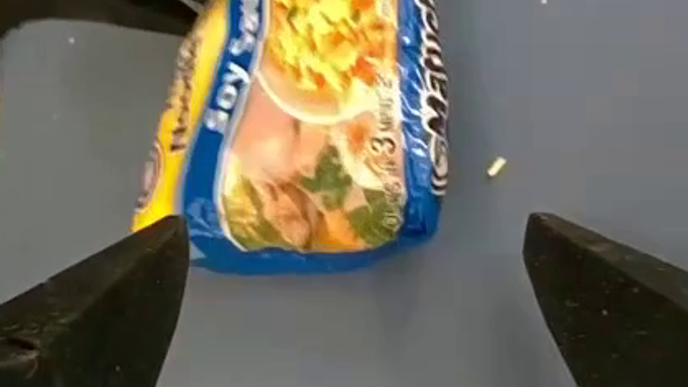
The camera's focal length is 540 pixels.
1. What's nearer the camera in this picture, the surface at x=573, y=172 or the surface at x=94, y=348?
the surface at x=94, y=348
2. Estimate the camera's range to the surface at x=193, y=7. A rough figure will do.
21 cm from the camera.
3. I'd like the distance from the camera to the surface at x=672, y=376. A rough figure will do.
The surface at x=672, y=376 sits about 7 cm away.
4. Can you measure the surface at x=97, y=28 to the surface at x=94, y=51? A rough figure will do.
Straight line: 2 cm.
